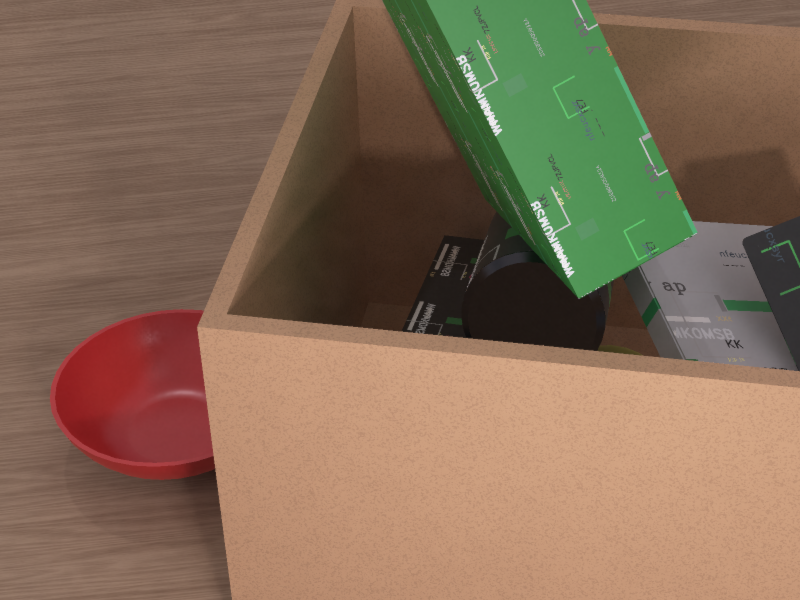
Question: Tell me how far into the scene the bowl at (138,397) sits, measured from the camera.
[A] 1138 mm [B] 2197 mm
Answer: A

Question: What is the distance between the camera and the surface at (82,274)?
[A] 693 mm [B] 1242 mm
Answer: B

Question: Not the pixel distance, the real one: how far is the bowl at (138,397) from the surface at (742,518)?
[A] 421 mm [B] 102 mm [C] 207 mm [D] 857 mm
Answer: A

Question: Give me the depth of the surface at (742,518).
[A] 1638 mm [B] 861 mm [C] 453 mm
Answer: B

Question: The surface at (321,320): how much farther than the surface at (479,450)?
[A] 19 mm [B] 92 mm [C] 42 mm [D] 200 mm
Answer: D

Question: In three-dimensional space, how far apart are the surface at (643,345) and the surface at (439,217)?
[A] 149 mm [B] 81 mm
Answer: A

